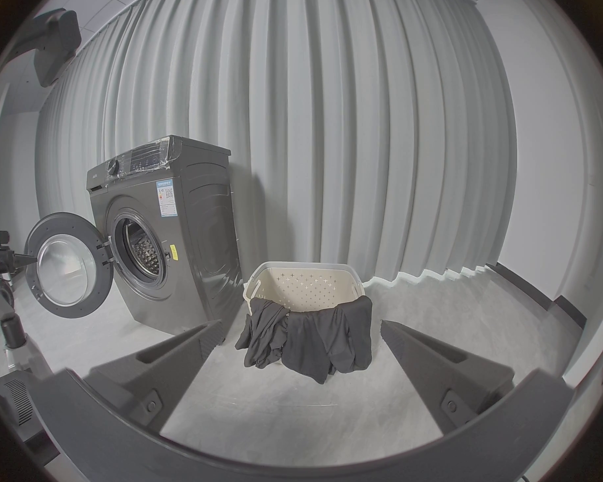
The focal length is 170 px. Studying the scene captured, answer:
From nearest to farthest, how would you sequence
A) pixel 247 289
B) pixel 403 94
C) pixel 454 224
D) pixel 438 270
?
pixel 247 289 → pixel 403 94 → pixel 454 224 → pixel 438 270

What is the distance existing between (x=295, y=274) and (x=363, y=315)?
34.4 cm

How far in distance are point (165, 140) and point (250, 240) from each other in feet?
2.476

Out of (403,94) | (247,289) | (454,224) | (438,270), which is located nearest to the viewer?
(247,289)

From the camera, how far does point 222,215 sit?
706 mm

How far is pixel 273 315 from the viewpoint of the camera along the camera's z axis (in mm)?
454

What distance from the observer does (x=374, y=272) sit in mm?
1147

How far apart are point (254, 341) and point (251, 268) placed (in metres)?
0.689

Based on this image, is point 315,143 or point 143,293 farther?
point 315,143

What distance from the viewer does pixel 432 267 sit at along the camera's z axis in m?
1.132

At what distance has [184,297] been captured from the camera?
1.800 ft

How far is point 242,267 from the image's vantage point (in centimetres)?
105.5

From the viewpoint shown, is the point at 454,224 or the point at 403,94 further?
the point at 454,224

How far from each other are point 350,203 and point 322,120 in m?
0.499

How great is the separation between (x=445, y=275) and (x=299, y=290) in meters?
1.216

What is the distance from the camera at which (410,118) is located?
0.739 metres

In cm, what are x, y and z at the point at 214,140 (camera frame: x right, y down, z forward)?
(-51.8, -60.0, 85.5)

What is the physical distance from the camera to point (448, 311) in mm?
788

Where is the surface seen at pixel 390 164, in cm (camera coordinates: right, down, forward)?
(53.3, -45.3, 90.3)

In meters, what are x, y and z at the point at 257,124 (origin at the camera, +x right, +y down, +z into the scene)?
(-0.244, -0.646, 0.816)

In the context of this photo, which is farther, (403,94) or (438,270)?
(438,270)

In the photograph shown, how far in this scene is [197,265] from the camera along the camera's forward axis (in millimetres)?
531

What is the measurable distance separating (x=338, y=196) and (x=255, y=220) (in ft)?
1.689
